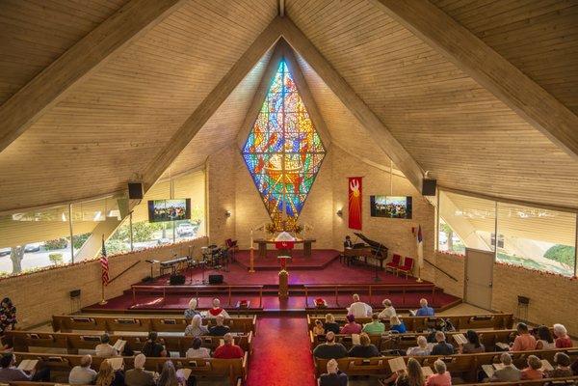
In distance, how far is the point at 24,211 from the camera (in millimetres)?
10703

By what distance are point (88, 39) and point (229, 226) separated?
476 inches

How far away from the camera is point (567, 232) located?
10789 mm

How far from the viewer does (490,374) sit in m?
6.33

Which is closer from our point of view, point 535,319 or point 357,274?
point 535,319

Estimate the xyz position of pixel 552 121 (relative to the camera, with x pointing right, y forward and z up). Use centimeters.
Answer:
(441, 676, 120)

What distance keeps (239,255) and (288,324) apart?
290 inches

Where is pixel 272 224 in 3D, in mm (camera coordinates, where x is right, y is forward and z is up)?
(-740, 17734, -1374)

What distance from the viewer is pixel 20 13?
5.79 metres

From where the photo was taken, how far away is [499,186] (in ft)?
37.3

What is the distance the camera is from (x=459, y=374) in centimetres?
781

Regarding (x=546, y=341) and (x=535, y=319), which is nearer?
(x=546, y=341)

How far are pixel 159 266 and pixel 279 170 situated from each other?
6.65 m

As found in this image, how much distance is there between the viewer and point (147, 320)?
361 inches

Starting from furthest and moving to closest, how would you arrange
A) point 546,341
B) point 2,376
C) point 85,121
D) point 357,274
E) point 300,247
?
1. point 300,247
2. point 357,274
3. point 85,121
4. point 546,341
5. point 2,376

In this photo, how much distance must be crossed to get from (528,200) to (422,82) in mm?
4776

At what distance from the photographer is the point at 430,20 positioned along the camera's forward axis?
7.53 m

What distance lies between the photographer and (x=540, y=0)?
5.64m

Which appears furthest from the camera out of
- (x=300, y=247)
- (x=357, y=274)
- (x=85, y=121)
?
(x=300, y=247)

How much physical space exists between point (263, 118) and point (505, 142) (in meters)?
11.0

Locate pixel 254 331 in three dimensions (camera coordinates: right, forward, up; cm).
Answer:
(-78, 918, -314)

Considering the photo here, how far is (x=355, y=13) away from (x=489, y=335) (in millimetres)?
7567

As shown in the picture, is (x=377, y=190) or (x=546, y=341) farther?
(x=377, y=190)
